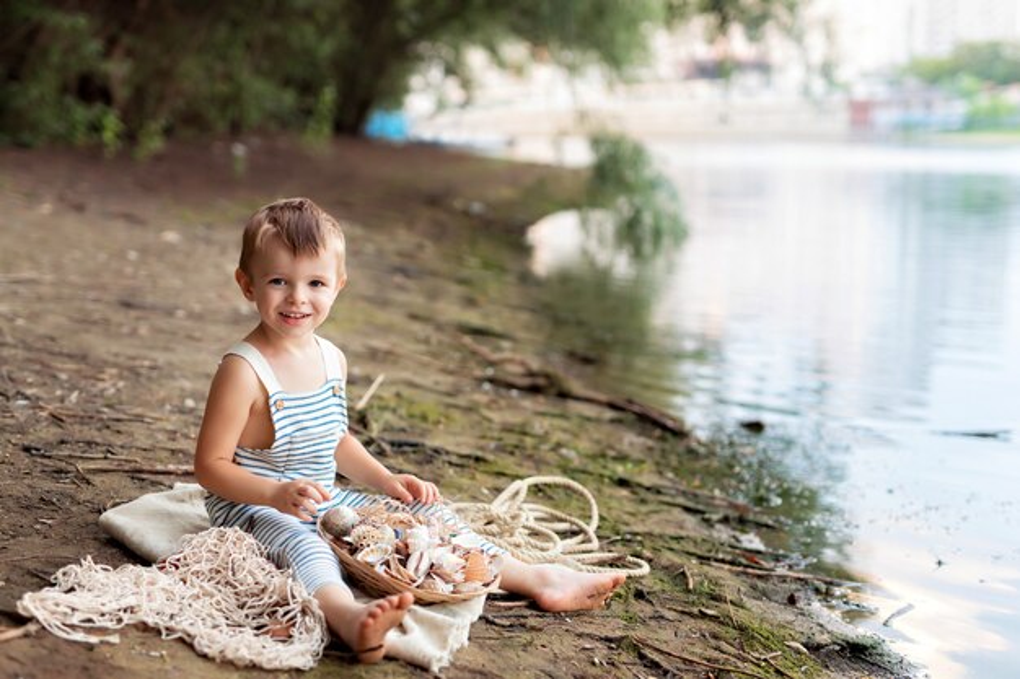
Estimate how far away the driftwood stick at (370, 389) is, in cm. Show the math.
Edge pixels: (385, 373), (356, 411)
Actual size ≈ 19.9 cm
Size in pixels = sqrt((385 - 356)^2 + (411 - 373)^2) = 48 px
Focal length ≈ 1310 px
Depth = focal length * actual size / size in pixels = 1310 * 19.9 / 48 = 543.1 cm
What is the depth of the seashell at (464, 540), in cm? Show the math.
Edge pixels: (450, 540), (479, 540)
Actual size ≈ 7.3 cm
Size in pixels = 479 - 450 = 29 px
Depth = focal length * actual size / size in pixels = 1310 * 7.3 / 29 = 329.8 cm
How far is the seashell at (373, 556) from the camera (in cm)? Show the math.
Edge pixels: (354, 555), (390, 555)
Actual size ≈ 8.8 cm
Size in pixels = 390 - 354 = 36 px
Depth = focal length * actual size / size in pixels = 1310 * 8.8 / 36 = 320.2 cm
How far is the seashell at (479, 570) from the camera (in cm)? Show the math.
Edge pixels: (478, 551), (478, 583)
Actual size ≈ 8.0 cm
Size in pixels = 583 - 551 = 32 px
Depth = focal length * actual size / size in pixels = 1310 * 8.0 / 32 = 327.5 cm
